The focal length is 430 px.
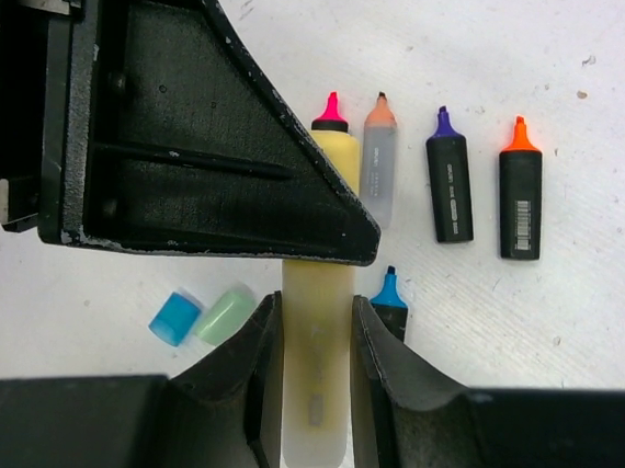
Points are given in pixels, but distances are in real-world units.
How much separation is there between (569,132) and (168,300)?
0.309 meters

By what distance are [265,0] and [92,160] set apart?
32.8cm

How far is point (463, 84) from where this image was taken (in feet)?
1.044

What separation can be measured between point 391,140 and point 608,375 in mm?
205

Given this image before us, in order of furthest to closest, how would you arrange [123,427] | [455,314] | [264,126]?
[455,314] → [264,126] → [123,427]

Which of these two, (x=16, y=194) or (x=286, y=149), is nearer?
(x=16, y=194)

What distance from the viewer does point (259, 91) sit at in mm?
108

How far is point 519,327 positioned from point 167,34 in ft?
0.871

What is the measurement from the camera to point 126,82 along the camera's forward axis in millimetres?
101

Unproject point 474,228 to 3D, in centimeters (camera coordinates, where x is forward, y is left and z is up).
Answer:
(29.5, -11.1, 0.4)

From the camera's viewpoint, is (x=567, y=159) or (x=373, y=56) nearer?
(x=567, y=159)

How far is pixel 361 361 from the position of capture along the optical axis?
0.101m

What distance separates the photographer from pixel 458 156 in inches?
11.52

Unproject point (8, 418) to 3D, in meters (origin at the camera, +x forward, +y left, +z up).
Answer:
(0.032, 0.023, -0.014)

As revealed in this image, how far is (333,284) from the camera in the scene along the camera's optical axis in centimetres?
13.8

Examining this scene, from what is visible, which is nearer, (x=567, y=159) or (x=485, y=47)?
(x=567, y=159)

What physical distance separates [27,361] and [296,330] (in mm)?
302

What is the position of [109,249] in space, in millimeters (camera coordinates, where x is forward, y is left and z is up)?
(102, 48, -4)

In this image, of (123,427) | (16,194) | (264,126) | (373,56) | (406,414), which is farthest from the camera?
(373,56)

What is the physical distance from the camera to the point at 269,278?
1.031 ft

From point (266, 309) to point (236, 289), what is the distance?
0.192 m

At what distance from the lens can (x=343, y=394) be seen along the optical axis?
0.484ft

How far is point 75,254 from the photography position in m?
0.349
